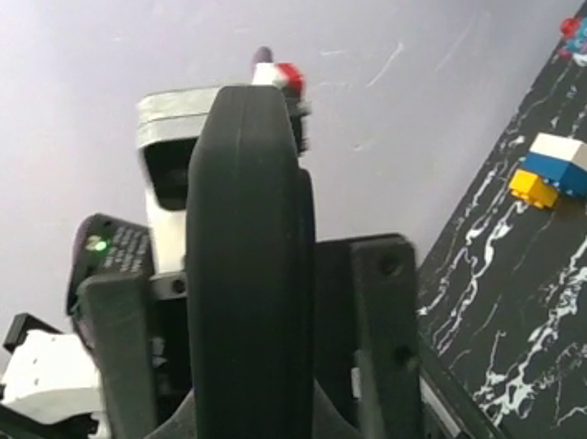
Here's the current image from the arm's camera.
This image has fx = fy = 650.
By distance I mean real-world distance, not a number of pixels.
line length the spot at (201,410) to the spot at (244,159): 2.7 cm
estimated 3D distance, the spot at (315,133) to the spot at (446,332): 26.9 cm
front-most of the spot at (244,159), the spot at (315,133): the spot at (244,159)
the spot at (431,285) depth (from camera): 74.3 cm
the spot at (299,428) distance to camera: 6.9 cm
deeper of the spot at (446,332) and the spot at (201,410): the spot at (446,332)
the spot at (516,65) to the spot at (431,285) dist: 27.1 cm
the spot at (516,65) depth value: 77.7 cm
